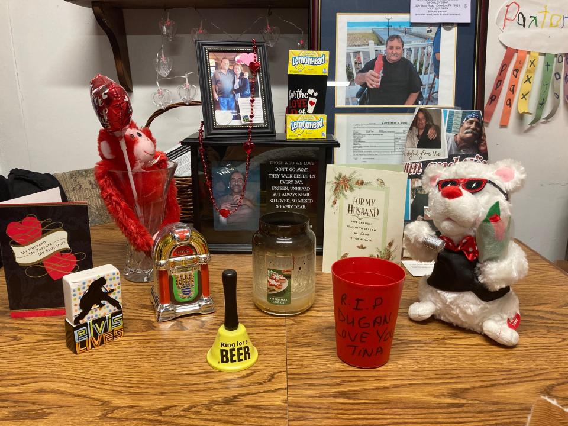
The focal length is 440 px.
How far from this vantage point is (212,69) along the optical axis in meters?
1.13

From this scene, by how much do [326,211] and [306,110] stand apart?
0.27 meters

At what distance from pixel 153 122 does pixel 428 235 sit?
44.2 inches

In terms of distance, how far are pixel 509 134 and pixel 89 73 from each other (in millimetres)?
1475

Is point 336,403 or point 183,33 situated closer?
point 336,403

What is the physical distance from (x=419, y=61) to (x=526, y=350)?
87cm

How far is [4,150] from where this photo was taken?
165 centimetres

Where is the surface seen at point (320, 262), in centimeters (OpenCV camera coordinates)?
(9, 13, 112)

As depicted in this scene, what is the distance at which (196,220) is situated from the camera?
116 cm

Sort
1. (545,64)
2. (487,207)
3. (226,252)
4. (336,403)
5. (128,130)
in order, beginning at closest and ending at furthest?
(336,403) < (487,207) < (128,130) < (226,252) < (545,64)

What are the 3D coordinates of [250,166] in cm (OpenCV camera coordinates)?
(-9, -12, 114)

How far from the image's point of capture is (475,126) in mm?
1180

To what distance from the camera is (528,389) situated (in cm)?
64

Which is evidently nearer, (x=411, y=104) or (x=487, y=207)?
(x=487, y=207)

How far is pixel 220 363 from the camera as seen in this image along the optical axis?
689 mm

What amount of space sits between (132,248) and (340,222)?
483 mm

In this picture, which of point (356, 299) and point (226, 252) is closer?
point (356, 299)

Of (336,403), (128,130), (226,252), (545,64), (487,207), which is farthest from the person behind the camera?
(545,64)

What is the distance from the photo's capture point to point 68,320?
0.73 metres

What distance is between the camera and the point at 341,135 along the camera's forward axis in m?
1.32

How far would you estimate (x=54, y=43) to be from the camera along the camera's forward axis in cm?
154

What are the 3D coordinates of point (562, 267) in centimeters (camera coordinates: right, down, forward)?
(82, 16, 129)

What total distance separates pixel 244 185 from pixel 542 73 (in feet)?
3.39
